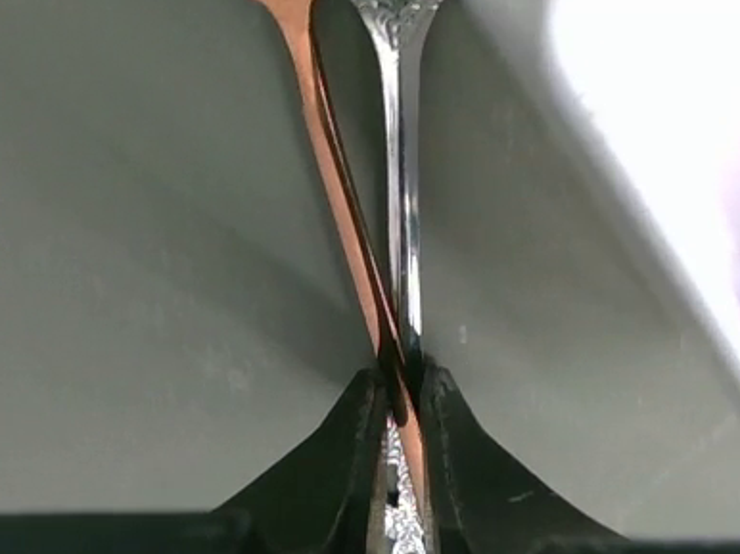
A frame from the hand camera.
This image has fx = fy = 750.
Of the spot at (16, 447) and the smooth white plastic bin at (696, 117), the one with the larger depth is the spot at (16, 447).
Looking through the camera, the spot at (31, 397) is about 15 cm away.
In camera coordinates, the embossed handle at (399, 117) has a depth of 12 cm.
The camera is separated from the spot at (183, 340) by 14 cm.
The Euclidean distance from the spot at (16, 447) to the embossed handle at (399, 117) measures 10 cm.
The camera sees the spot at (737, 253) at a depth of 14 cm.
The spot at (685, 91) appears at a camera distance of 12 cm.
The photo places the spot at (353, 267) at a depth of 13 cm.
